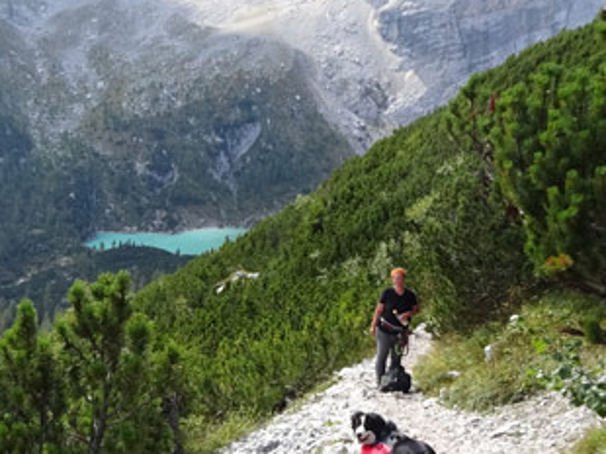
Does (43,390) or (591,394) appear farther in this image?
(43,390)

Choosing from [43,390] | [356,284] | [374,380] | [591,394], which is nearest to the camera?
[591,394]

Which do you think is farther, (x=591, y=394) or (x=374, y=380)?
(x=374, y=380)

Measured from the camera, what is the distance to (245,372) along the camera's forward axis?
15.9 m

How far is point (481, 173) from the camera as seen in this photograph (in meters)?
13.9

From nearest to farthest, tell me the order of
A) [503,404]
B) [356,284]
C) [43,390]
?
[43,390] → [503,404] → [356,284]

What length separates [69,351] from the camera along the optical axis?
295 inches

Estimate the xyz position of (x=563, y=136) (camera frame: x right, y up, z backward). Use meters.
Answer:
(1.76, 0.61, -6.33)

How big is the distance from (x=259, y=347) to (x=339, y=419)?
501 centimetres

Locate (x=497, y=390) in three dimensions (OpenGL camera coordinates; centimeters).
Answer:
(234, -201, -1092)

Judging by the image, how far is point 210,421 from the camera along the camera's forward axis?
15577 millimetres

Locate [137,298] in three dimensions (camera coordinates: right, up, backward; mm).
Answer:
(-6011, -2600, -31138)

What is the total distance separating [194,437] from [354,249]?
8.42 m

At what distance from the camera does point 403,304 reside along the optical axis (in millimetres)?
12601

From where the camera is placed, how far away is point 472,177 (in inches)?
614

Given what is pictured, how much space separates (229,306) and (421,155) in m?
8.34

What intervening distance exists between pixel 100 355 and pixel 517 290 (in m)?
7.40

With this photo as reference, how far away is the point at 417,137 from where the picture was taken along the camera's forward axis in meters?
31.1

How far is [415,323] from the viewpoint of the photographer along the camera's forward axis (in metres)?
16.2

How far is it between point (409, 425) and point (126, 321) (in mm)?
4765

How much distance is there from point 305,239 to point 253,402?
35.1 feet

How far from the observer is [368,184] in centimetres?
2785
